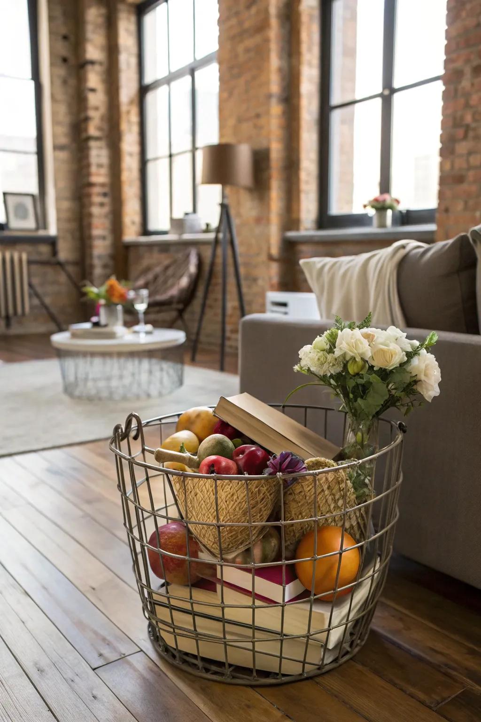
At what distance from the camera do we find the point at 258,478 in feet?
3.42

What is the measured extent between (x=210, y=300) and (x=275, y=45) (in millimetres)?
2102

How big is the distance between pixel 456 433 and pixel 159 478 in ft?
3.96

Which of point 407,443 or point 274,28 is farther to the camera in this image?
point 274,28

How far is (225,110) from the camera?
17.1ft

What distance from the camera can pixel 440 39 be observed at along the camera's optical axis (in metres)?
4.00

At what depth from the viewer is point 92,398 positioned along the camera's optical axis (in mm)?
3650

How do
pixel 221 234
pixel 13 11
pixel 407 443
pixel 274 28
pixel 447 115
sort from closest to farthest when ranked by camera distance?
pixel 407 443
pixel 447 115
pixel 274 28
pixel 221 234
pixel 13 11

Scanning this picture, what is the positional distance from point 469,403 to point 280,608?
56cm

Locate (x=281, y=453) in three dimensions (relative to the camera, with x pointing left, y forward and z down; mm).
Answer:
(-69, 1112, 156)

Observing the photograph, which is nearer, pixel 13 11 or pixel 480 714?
pixel 480 714

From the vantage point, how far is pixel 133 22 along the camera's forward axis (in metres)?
6.68

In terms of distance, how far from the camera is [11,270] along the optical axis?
6.59m

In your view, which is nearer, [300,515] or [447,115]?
[300,515]

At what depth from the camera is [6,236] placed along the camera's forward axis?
6.63 metres

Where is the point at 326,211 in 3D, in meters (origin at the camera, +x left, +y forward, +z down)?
(-0.64, 4.91, -1.11)

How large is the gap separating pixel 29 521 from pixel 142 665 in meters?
0.85

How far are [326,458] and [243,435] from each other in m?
0.17

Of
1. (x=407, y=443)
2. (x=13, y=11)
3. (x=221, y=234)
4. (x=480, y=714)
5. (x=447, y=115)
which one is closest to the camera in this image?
(x=480, y=714)

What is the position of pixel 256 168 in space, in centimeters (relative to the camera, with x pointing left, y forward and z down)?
(-12, 496, -144)

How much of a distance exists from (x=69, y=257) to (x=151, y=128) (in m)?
1.61

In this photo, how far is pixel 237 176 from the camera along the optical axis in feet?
15.4

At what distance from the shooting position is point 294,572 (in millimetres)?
1182
